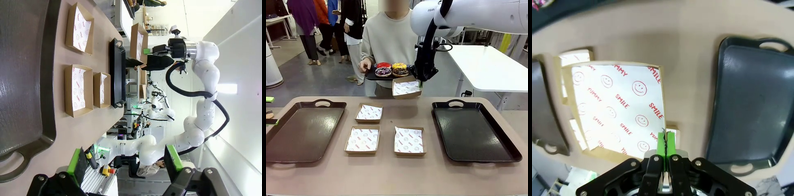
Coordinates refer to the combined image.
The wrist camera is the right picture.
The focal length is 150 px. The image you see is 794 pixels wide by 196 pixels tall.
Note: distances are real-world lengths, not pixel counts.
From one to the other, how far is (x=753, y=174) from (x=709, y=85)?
16.00 inches

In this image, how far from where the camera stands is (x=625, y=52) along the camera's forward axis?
1.014 feet

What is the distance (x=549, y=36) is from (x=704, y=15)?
1.343ft

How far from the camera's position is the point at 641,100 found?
148 millimetres

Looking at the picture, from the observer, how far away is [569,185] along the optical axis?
572mm

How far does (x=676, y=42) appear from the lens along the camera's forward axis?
0.291 meters

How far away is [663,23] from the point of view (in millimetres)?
276

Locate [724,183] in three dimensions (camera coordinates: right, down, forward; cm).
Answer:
(3.5, 4.9, 7.3)

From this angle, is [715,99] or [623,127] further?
[715,99]

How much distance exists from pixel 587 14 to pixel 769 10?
0.420 metres

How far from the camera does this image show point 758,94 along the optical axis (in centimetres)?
31.3

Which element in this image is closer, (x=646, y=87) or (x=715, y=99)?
(x=646, y=87)

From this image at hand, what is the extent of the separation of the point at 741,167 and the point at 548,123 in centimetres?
70.5

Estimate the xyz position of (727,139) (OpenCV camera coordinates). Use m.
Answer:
(0.172, 0.105, 0.377)

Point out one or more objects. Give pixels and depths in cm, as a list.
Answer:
- box [614, 111]: 15.7 cm

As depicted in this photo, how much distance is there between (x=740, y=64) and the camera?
0.959 feet

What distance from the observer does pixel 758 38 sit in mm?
262

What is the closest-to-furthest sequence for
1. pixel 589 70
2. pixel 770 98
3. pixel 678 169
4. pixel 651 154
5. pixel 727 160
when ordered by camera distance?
pixel 678 169, pixel 651 154, pixel 589 70, pixel 770 98, pixel 727 160
